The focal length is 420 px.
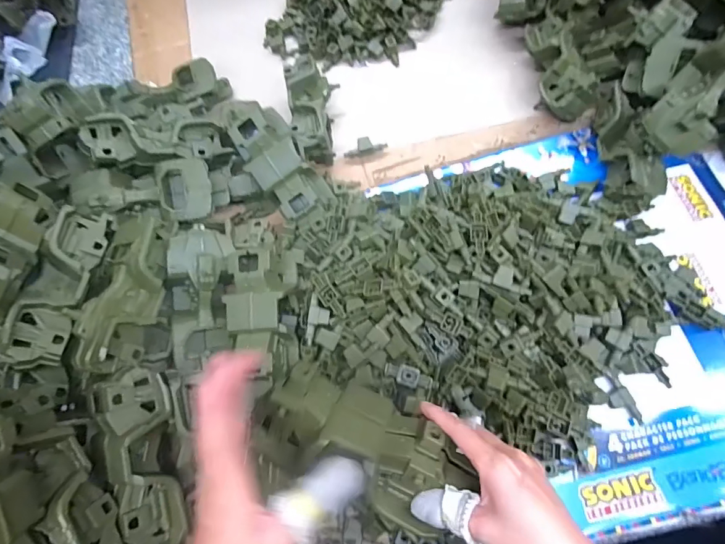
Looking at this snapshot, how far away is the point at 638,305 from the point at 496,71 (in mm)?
435

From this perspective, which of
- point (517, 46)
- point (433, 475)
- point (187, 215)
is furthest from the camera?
point (517, 46)

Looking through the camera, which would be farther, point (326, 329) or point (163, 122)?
point (163, 122)

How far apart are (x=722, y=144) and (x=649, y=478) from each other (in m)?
0.483

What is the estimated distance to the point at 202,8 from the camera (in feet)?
2.633

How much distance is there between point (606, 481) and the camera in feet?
1.580

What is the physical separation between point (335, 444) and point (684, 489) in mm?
429

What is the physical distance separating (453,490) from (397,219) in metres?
0.329

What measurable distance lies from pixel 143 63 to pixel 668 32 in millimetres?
841

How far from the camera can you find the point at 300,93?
64.8 cm

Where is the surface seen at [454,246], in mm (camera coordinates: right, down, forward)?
(110, -31, 508)

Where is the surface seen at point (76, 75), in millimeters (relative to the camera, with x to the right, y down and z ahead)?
(-529, -363, 781)

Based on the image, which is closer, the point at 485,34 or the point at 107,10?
the point at 485,34

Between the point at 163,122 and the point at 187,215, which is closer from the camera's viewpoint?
the point at 187,215

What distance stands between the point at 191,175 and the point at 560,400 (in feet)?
1.694

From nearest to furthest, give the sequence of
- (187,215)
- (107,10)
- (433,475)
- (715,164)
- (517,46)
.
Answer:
(433,475)
(187,215)
(715,164)
(517,46)
(107,10)

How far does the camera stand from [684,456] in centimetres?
48.4

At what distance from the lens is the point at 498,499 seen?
27.9 centimetres

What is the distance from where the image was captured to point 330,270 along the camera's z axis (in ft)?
1.721

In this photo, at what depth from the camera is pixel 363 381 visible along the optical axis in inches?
19.13

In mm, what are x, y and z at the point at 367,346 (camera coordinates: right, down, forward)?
(6, 89, 505)

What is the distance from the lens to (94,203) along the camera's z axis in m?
0.516

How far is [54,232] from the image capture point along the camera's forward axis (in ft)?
1.489
